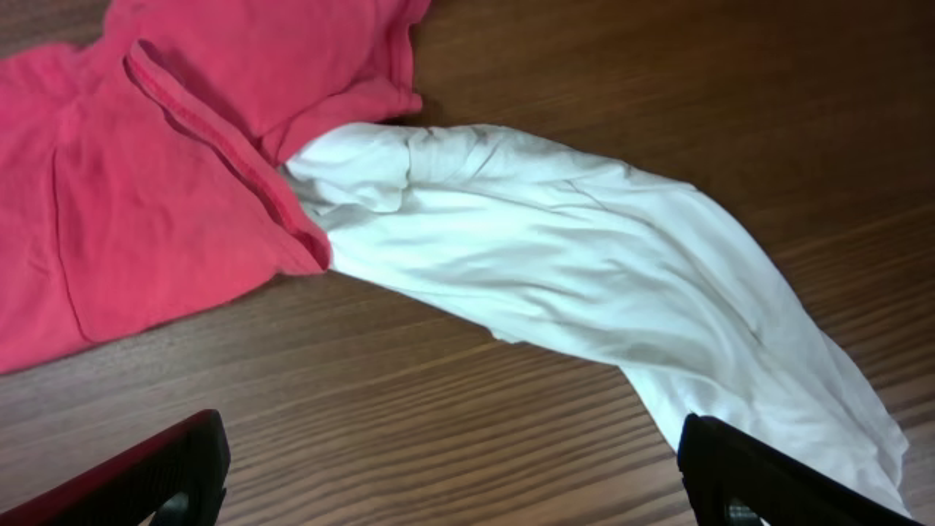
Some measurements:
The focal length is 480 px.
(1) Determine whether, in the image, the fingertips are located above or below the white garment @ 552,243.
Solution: below
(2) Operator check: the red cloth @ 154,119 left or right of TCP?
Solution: left
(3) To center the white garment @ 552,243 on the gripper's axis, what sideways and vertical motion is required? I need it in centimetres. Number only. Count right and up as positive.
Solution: [5.7, -4.6]
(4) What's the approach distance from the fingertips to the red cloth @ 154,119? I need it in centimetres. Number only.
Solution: 23.9
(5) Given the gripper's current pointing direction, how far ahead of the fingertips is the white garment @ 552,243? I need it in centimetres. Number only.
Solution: 21.4
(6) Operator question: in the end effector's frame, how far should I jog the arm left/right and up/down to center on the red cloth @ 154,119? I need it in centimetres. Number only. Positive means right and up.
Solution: [-20.0, 2.9]
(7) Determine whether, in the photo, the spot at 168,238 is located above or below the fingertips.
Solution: above
